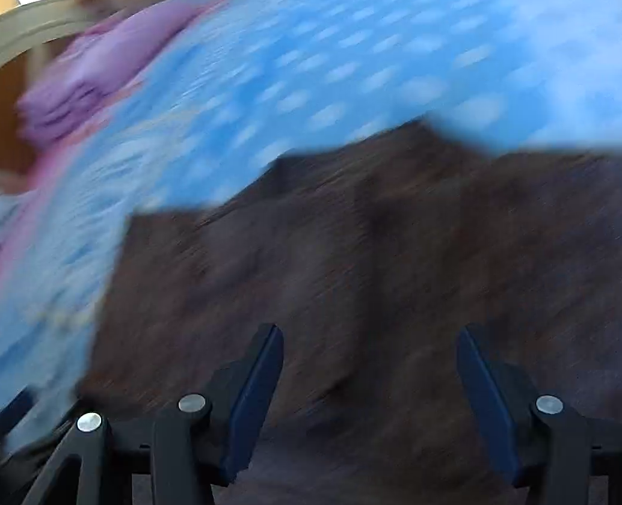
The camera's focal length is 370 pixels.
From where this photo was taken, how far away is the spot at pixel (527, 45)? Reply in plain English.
The spot at pixel (527, 45) sits 234 mm from the camera.
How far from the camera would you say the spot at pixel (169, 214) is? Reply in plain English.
The camera depth at the spot at pixel (169, 214) is 314 mm.
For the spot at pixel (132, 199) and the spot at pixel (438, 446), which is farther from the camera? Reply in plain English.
Of the spot at pixel (132, 199) and the spot at pixel (438, 446), the more remote from the camera is the spot at pixel (132, 199).
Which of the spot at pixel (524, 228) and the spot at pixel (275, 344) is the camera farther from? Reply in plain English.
From the camera's viewpoint, the farther of the spot at pixel (524, 228) and the spot at pixel (275, 344) is the spot at pixel (524, 228).
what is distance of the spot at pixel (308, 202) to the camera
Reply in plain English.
The spot at pixel (308, 202) appears at a camera distance of 234 mm.
